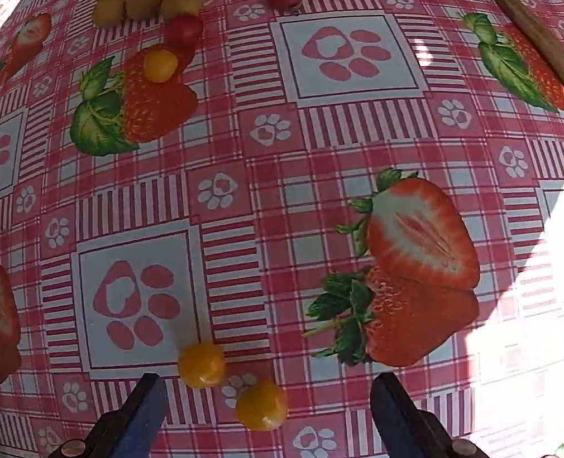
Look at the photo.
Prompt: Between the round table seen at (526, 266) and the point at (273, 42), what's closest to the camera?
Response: The round table seen at (526, 266) is closer to the camera.

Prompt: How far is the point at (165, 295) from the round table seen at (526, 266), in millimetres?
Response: They're about 181 mm apart.

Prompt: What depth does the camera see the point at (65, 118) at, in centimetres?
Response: 18.5 cm, roughly.

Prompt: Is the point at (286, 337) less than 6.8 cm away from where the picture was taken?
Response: No

